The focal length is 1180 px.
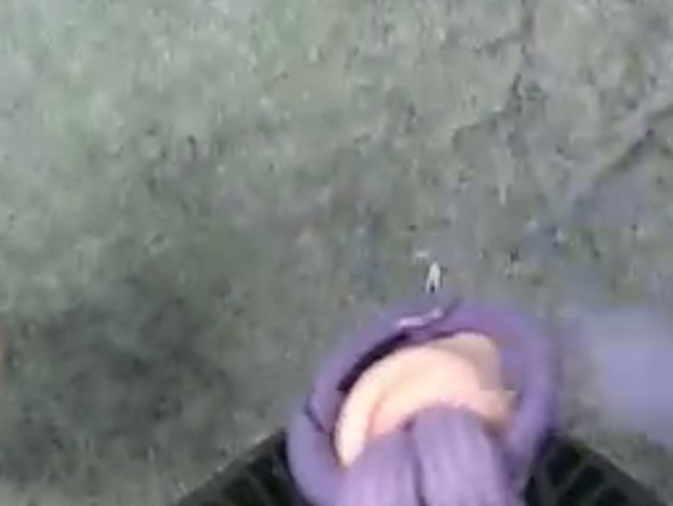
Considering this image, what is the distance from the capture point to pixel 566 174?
0.235 m

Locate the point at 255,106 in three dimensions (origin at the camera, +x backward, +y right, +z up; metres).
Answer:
(-0.248, -0.017, 0.030)

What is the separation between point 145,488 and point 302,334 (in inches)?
1.59

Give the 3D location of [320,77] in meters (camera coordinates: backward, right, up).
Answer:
(-0.249, -0.003, 0.037)

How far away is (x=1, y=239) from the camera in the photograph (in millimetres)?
252

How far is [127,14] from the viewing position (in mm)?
261

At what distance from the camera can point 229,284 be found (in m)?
0.239

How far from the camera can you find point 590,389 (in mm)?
224

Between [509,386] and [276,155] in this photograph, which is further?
[276,155]

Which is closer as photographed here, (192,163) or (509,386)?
(509,386)

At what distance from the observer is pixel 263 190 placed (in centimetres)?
24.2

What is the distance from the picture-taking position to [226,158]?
24.5cm

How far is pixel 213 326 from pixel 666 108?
101 millimetres

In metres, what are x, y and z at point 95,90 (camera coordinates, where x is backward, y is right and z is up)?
(-0.258, -0.050, 0.035)

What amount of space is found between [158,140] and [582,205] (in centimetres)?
8.8

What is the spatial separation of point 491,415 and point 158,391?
133 millimetres

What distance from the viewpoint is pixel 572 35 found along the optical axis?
242 mm

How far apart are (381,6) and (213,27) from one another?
36mm

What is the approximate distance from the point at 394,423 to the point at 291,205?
130 mm

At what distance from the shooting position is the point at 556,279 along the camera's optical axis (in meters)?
0.230
